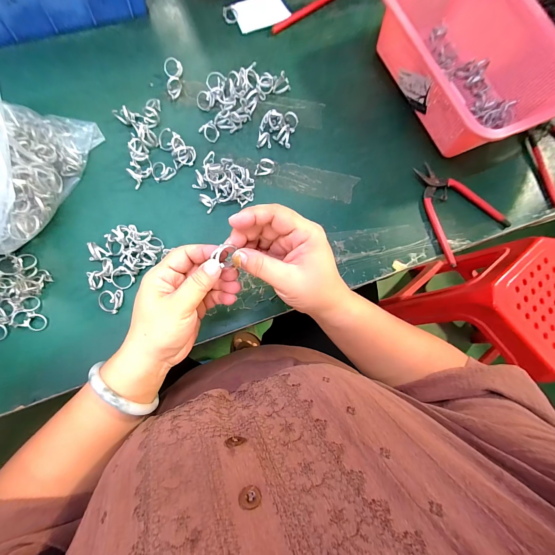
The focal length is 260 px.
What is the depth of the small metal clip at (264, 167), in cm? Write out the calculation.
Opposite edges: (256, 167), (274, 167)
Physical size across the view: about 2.6 cm
Apparent size = 274 - 256 = 18 px
Distance from the camera = focal length * physical size / apparent size = 260 * 2.6 / 18 = 37.6 cm
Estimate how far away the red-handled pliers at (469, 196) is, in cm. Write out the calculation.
Opposite edges: (413, 169), (510, 225)
Physical size across the view: about 15.7 cm
Apparent size = sqrt((510 - 413)^2 + (225 - 169)^2) = 112 px
Distance from the camera = focal length * physical size / apparent size = 260 * 15.7 / 112 = 36.4 cm
